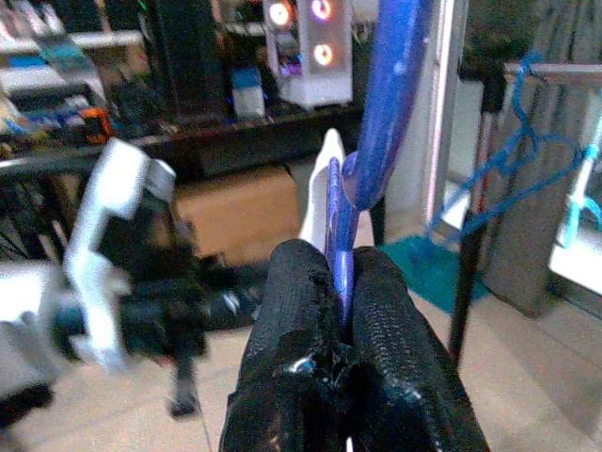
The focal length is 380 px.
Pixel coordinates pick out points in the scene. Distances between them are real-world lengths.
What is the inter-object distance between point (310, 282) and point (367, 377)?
0.066ft

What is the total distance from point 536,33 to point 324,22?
0.59m

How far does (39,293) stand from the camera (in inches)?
7.25

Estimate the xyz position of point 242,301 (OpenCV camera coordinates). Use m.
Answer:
(-0.030, 0.041, 0.198)

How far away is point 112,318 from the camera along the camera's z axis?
0.18 m

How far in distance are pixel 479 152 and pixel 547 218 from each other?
2.426 feet

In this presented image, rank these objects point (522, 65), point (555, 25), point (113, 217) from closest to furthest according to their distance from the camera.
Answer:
1. point (113, 217)
2. point (522, 65)
3. point (555, 25)

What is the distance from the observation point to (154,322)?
0.608 ft

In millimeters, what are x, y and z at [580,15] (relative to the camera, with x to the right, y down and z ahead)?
(682, -504, 918)

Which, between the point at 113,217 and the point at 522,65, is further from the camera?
the point at 522,65

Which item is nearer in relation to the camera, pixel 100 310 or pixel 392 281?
pixel 392 281

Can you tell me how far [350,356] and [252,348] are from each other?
0.055 ft

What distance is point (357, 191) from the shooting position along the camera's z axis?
66 millimetres

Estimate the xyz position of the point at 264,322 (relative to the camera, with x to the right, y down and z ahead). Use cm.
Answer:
(-0.6, 1.8, 6.8)

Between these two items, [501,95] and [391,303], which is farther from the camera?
[501,95]

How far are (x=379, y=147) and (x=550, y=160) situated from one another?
1.17 m

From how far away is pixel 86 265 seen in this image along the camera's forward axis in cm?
16.0

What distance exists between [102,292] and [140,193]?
4.9cm

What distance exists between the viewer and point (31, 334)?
0.18 metres

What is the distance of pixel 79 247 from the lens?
159 mm

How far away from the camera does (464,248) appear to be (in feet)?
1.82

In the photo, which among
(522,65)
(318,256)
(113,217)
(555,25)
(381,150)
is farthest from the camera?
(555,25)

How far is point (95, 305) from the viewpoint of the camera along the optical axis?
172 millimetres
